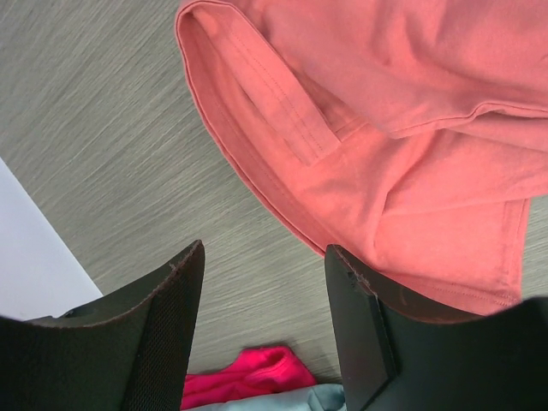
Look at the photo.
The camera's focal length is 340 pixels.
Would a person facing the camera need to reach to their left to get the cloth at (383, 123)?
Yes.

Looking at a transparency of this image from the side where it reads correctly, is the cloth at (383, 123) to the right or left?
Right.

